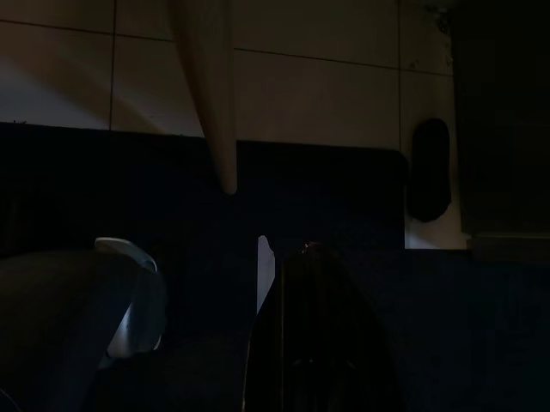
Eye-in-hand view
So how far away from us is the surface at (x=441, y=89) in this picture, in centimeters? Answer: 71.4 centimeters
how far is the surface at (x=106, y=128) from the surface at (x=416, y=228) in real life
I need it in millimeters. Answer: 597 millimeters
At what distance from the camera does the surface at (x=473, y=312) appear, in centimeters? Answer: 69.4 centimeters
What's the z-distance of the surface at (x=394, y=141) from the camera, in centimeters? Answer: 68.5 centimeters
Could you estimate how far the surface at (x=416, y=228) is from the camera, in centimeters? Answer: 68.2 centimeters
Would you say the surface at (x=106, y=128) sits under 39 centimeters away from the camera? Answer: no
